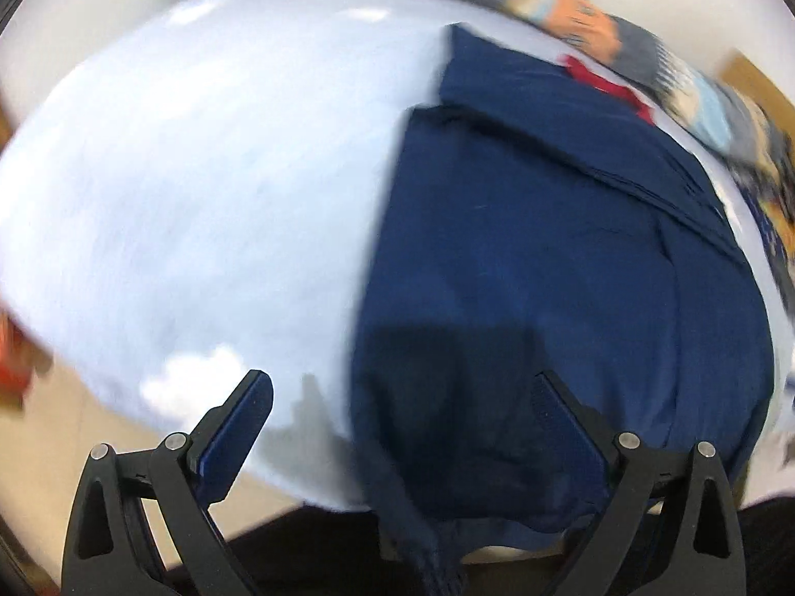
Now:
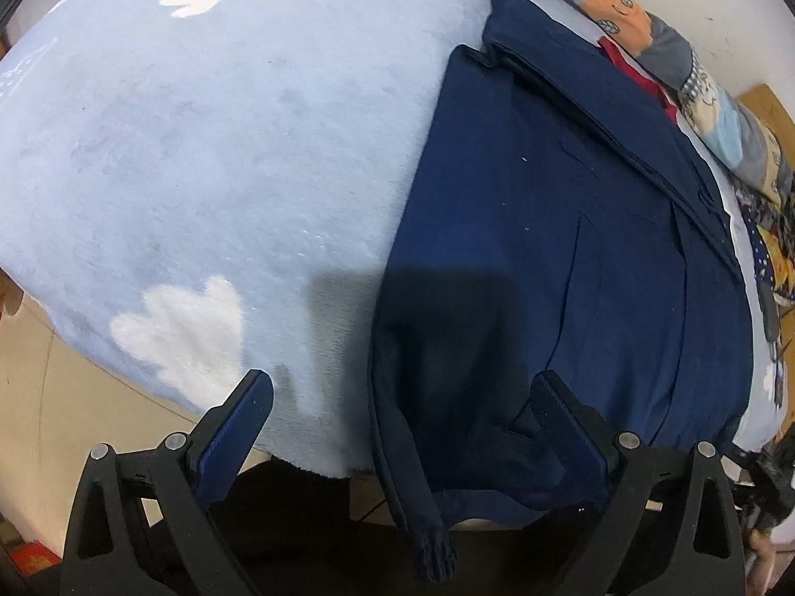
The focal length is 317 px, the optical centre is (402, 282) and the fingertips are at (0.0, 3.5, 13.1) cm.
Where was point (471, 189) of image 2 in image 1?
[425, 250]
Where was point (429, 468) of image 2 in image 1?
[417, 496]
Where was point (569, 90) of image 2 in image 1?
[525, 124]
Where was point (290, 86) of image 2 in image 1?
[263, 176]
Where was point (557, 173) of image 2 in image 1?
[517, 212]
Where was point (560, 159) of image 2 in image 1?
[519, 198]
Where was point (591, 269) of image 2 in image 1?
[560, 300]
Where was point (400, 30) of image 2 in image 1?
[357, 101]
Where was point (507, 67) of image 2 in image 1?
[459, 118]
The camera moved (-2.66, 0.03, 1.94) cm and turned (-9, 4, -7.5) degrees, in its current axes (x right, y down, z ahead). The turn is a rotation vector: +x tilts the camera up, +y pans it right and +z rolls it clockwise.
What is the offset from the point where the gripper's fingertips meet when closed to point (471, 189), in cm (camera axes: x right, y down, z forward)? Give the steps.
Match in image 1: (425, 250)
Lens distortion: small
With the camera's turn undone = (425, 250) rotated by (9, -4, 7.5) degrees = (411, 201)
Disparity in x = 411 - 471 = -60 px
Pixels from centre = 411 - 402 = 9 px
Depth = (focal length * move right - pixels from centre * move ahead) / disparity = (317 * (-2.66) - 9 * 1.94) / (-60) = (-843.22 - 17.46) / (-60) = -860.68 / (-60) = 14.3 cm
Right of the camera ≈ 3.3 cm
Down from the camera ≈ -4.4 cm
From the fingertips = (right, down, depth) - fingertips = (3.3, -4.4, 14.3) - (0.0, 3.5, 13.1) = (3.3, -7.9, 1.2) cm
Between the fingers? no
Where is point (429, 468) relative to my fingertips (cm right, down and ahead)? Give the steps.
Match in image 1: (417, 496)
Lens distortion: too large to triangulate
Depth by eye ≈ 11.0 cm
Right of the camera ≈ 1.1 cm
Down from the camera ≈ 7.3 cm
From the fingertips = (right, down, depth) - fingertips = (1.1, 7.3, 11.0) - (0.0, 3.5, 13.1) = (1.1, 3.8, -2.1) cm
Between the fingers? no
